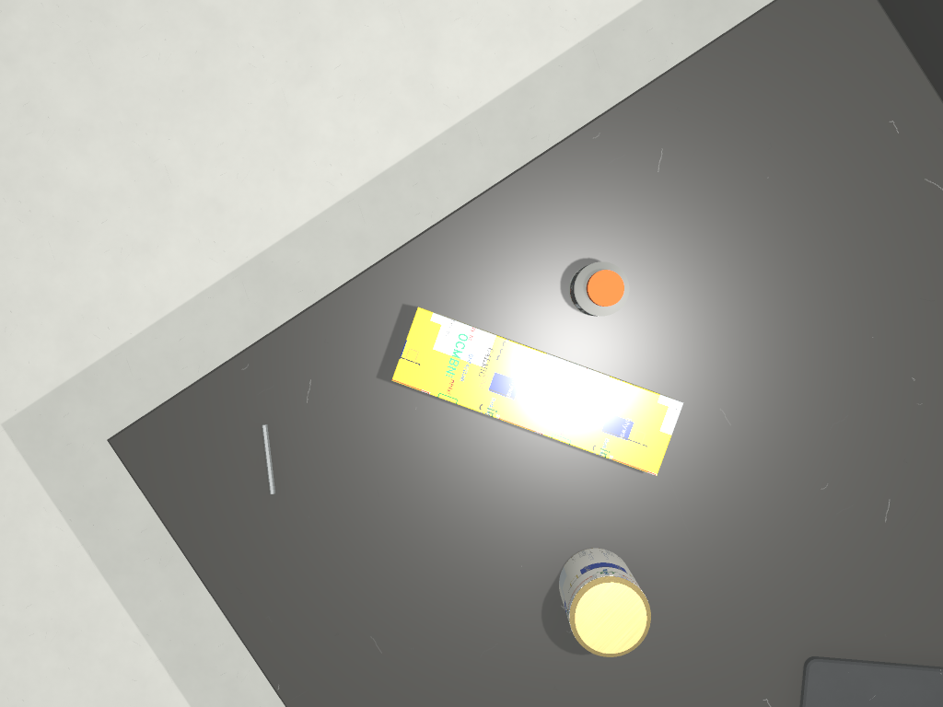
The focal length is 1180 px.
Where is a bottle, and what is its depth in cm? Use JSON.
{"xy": [599, 289], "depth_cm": 96.8}
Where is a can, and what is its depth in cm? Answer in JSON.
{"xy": [603, 603], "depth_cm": 95.0}
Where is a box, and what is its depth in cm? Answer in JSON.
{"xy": [537, 391], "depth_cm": 100.0}
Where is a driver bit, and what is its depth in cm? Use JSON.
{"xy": [268, 458], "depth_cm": 106.3}
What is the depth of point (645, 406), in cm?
100.1
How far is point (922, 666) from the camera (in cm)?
107.0
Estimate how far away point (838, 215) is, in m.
1.060
